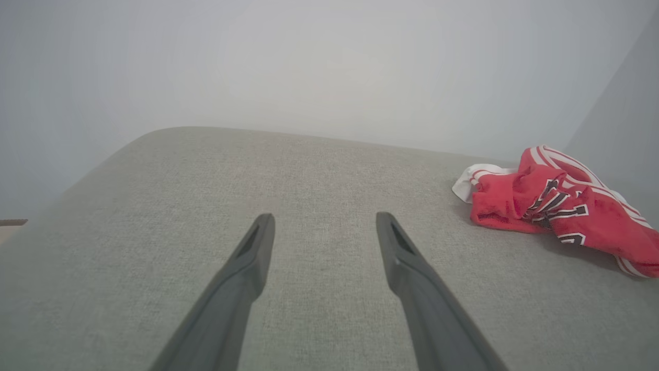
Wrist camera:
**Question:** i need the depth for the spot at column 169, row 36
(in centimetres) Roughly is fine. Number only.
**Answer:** 50

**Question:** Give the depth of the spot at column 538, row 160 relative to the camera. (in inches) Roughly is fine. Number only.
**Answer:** 13

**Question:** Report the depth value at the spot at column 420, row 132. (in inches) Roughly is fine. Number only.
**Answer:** 26

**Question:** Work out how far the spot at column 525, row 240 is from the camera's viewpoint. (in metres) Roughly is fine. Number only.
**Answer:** 0.29

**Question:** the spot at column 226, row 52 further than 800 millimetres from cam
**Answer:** no

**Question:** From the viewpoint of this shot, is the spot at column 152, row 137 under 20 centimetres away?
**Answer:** no

